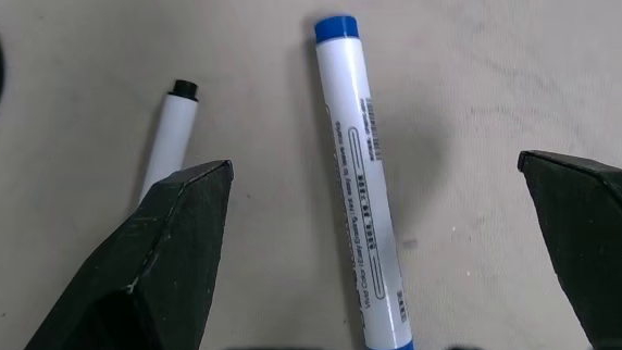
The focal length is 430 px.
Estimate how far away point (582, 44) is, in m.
0.14
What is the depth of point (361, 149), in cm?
12.0
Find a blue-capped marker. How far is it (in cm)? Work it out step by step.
Location: (360, 187)
Opposite edges: (343, 196), (386, 189)
Apparent size = √((386 − 343)² + (196 − 189)²) = 44 px
Physical size ≈ 1.2 cm
Distance = focal length × physical size ÷ apparent size = 430 × 1.2 ÷ 44 = 11.7 cm
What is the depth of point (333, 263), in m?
0.13
